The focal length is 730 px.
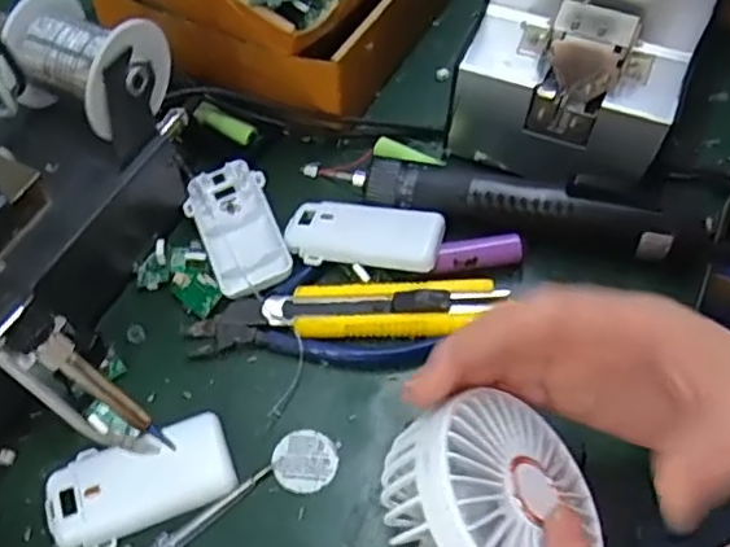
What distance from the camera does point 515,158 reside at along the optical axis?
1.553 feet

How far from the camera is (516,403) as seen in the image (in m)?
0.31

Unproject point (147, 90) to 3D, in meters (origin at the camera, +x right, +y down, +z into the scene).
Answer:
(-0.117, -0.098, 0.383)

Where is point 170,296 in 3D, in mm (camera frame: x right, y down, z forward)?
(-117, 14, 432)

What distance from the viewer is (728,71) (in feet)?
1.77

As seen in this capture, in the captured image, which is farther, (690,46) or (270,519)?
(690,46)

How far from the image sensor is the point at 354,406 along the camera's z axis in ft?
1.30

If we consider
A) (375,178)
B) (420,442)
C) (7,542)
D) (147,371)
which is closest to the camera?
(420,442)

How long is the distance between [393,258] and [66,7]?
8.90 inches

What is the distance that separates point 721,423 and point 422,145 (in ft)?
0.92

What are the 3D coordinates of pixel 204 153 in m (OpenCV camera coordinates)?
(-0.109, -0.082, 0.489)

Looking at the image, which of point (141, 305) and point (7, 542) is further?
point (141, 305)

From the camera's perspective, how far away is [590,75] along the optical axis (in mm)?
422

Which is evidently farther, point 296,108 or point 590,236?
point 296,108

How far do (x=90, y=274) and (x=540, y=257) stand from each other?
0.27 metres

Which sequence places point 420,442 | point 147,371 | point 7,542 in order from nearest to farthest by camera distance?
point 420,442 → point 7,542 → point 147,371

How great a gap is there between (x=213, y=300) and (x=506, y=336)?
0.674 feet

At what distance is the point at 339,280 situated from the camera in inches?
17.05

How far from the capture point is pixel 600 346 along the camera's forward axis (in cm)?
28.5

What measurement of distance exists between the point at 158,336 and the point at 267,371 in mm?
69

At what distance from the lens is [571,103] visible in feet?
1.39

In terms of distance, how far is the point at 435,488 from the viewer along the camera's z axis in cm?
25.9

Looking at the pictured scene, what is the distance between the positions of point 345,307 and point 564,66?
0.18 meters
